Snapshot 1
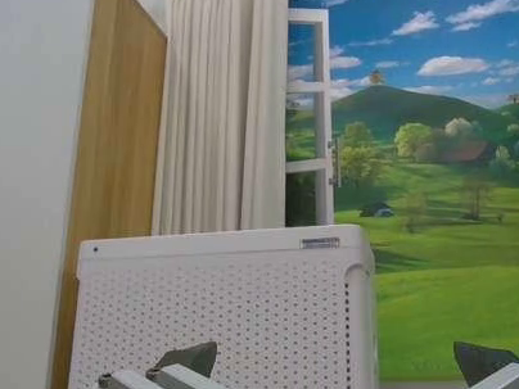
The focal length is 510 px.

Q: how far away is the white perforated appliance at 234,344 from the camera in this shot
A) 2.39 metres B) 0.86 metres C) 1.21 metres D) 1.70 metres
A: B
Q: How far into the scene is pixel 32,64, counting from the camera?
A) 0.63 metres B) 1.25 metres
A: B
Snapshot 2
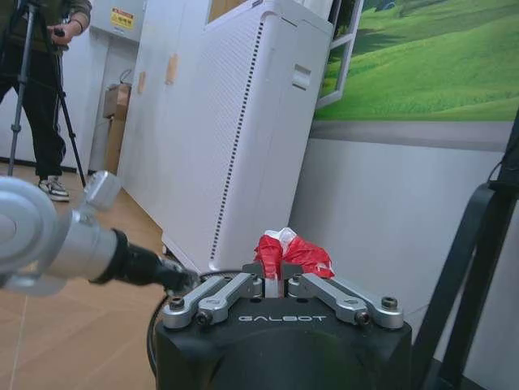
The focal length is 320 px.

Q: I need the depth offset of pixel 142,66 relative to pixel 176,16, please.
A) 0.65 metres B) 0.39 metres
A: A
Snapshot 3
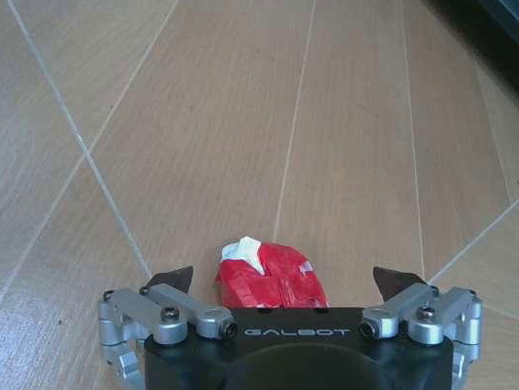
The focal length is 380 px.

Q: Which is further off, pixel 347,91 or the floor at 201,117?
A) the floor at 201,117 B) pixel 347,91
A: B
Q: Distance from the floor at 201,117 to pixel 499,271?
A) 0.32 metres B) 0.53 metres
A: A
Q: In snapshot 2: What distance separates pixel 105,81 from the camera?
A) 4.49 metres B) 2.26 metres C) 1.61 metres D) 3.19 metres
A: D
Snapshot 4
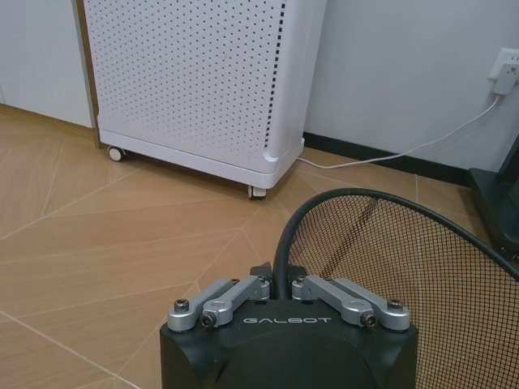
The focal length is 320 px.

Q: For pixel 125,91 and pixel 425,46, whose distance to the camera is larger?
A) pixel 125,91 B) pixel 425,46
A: B
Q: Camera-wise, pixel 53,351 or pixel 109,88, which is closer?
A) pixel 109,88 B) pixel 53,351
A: B
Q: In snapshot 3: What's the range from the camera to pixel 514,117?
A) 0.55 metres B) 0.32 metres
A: A
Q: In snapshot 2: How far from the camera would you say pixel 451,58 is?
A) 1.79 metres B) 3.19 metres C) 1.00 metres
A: C
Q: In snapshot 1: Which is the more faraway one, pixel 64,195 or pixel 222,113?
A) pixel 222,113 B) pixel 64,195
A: A
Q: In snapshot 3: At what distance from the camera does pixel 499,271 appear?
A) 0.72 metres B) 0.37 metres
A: B
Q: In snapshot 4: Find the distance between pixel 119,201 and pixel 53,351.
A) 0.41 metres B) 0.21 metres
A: A
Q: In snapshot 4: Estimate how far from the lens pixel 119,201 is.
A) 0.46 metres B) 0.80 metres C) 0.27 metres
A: B
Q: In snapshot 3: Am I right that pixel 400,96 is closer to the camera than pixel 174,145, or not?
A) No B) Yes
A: A
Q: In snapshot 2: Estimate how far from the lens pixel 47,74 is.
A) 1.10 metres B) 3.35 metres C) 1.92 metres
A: C
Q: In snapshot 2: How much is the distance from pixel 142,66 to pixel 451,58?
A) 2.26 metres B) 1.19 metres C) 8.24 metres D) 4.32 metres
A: A
